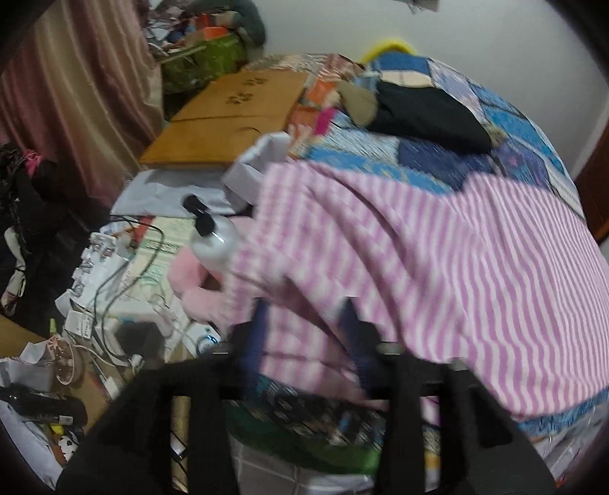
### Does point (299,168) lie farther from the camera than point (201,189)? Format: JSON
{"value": false}

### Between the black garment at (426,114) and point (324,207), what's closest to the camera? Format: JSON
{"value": "point (324,207)"}

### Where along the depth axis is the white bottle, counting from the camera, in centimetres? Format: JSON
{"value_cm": 28.1}

